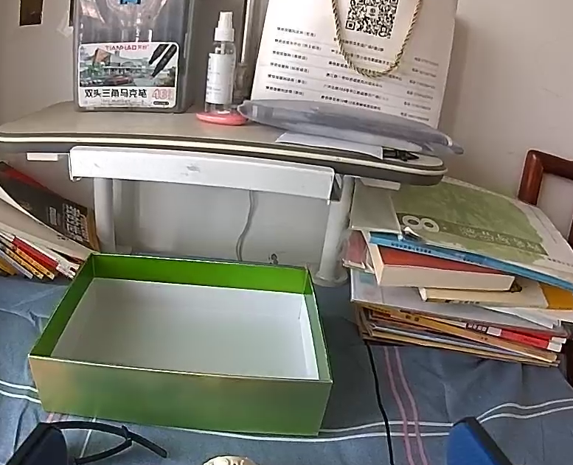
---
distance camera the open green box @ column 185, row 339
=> 50.7 cm
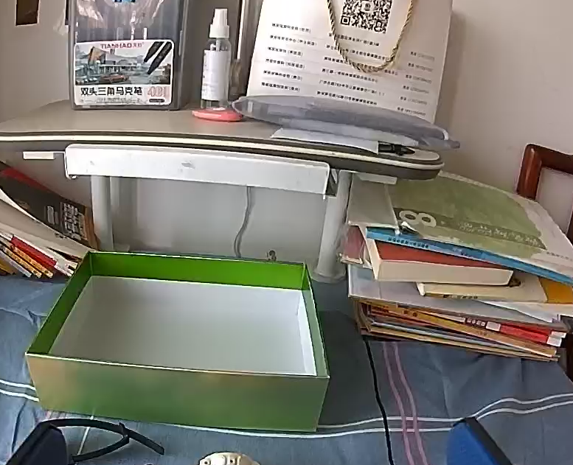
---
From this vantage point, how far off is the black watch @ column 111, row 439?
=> 36.0 cm
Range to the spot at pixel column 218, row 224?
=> 73.4 cm
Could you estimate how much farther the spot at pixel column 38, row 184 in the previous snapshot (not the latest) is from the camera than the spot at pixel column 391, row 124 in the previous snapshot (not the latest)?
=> 19.5 cm
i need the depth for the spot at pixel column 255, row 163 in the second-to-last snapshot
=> 39.7 cm
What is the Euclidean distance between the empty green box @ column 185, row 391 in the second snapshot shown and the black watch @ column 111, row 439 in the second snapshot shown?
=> 8.7 cm
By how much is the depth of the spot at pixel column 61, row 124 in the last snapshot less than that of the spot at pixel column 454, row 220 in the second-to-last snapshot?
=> 8.9 cm
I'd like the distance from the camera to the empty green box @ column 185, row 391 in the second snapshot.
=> 37.0 cm
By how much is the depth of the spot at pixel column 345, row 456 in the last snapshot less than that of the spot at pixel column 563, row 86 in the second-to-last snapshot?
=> 27.1 cm
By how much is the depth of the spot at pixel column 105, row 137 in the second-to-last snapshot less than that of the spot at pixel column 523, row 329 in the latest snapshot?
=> 12.7 cm
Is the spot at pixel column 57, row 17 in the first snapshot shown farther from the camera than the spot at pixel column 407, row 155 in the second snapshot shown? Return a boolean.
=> true
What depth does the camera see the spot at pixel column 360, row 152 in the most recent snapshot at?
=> 41.2 cm
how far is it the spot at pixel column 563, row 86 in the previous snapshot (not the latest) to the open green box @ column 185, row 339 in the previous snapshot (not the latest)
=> 72.0 cm
